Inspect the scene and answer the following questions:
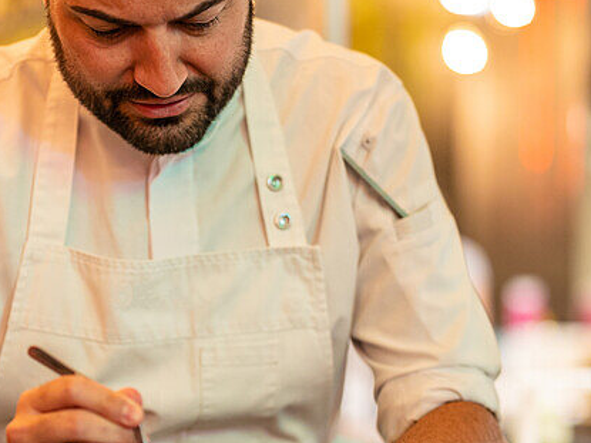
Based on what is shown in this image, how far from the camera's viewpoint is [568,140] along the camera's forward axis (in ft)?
25.2

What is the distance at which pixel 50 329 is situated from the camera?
1.75 meters

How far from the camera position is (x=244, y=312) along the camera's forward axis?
5.90ft

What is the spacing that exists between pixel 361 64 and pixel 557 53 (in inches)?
231

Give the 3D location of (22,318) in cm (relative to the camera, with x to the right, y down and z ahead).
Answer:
(-31, 11, 175)

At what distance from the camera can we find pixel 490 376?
182 centimetres

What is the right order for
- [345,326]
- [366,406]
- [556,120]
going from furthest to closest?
1. [556,120]
2. [366,406]
3. [345,326]

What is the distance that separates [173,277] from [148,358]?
0.32 feet

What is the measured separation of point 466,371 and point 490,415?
0.06 m

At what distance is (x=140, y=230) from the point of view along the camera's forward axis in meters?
1.81

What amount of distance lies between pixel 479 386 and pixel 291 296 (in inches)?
9.5

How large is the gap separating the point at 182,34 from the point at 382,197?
0.39 m

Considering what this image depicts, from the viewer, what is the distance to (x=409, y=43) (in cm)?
459

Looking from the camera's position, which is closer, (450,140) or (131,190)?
(131,190)

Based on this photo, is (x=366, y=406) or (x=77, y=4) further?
(x=366, y=406)

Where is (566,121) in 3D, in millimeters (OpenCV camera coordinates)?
(1318, -486, 7660)

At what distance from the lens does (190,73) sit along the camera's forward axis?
5.34ft

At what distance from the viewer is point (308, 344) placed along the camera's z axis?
1818 millimetres

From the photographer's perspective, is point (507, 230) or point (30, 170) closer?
point (30, 170)

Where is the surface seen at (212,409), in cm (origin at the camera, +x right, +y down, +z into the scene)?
(-9, 22, 177)

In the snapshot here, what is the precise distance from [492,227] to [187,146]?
20.8 ft

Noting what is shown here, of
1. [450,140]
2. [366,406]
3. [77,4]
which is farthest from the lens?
[450,140]

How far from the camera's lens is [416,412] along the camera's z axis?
1764 mm
